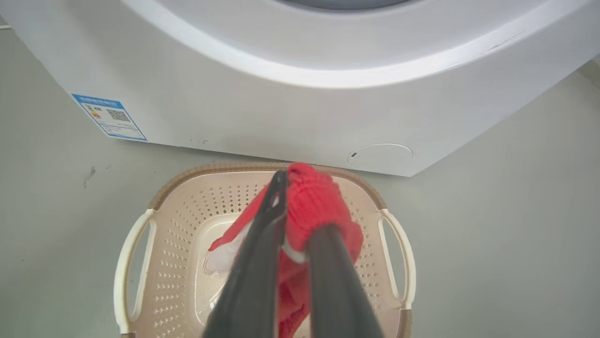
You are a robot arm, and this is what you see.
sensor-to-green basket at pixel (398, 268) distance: not in this picture
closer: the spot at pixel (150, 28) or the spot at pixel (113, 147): the spot at pixel (150, 28)
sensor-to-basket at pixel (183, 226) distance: 33.2cm
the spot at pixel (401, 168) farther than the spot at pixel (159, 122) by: 9.0cm
